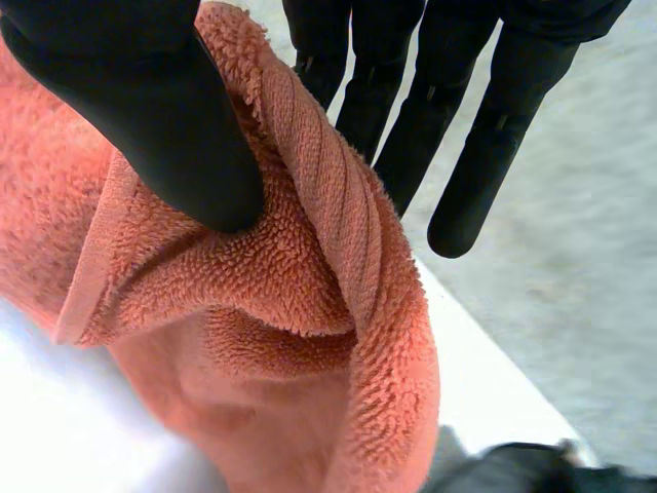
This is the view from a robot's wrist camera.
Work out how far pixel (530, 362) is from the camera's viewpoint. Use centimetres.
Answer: approximately 64.1 cm
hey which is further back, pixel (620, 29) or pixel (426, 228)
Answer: pixel (426, 228)
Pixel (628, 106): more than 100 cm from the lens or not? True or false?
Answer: false
